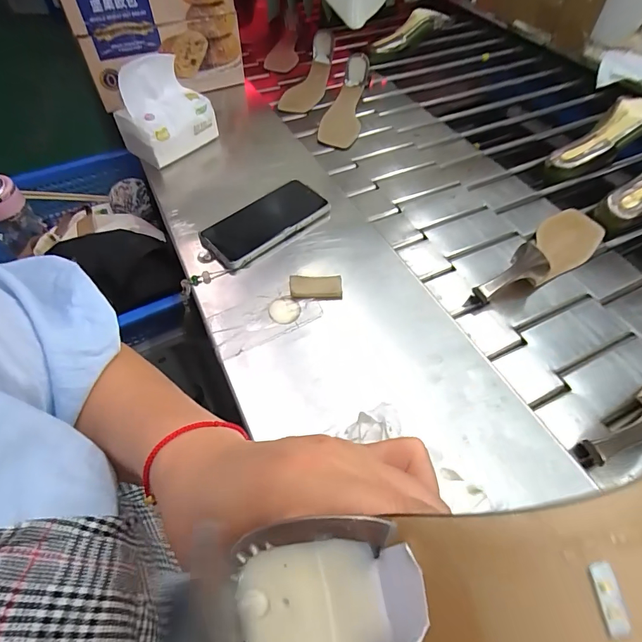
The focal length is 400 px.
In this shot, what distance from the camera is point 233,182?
60.4 cm

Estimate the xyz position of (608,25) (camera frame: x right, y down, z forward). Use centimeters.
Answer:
(63.5, -65.7, 84.8)

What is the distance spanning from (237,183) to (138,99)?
0.582 feet

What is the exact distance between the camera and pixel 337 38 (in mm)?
1043

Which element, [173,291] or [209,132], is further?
[209,132]

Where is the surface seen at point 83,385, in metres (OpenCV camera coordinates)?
(-0.154, 0.040, 0.259)

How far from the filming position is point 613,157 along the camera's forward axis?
27.15 inches

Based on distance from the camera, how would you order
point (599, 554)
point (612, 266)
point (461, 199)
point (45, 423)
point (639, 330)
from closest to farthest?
point (599, 554), point (45, 423), point (639, 330), point (612, 266), point (461, 199)

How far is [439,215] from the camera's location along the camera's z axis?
61.4cm

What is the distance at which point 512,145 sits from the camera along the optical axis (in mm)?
735

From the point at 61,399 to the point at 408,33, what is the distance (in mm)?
1097

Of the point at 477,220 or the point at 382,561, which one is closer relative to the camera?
the point at 382,561

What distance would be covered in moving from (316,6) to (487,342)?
1166 millimetres

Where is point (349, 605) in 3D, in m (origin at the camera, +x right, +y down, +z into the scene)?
(0.008, 0.081, 0.123)

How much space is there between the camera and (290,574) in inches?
4.95

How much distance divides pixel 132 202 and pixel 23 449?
604mm

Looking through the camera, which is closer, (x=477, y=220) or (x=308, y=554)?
(x=308, y=554)

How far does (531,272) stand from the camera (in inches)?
19.29

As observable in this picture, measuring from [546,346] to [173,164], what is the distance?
1.887ft

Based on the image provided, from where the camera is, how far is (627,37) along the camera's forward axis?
2.827 feet

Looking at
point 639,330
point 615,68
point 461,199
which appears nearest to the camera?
point 639,330

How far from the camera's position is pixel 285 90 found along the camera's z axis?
0.857 m

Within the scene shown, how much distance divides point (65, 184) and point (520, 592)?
0.839 m
